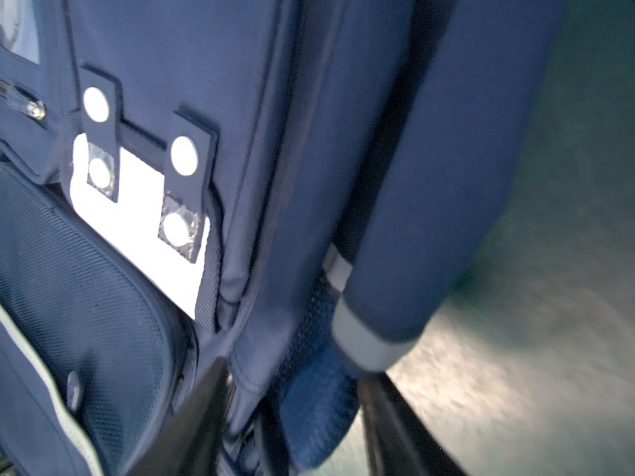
Lining the jaws up with the zipper requires a translation of 6.7 inches left and 3.2 inches up.
The approach depth from the fingertips to the zipper is about 4.8 inches.
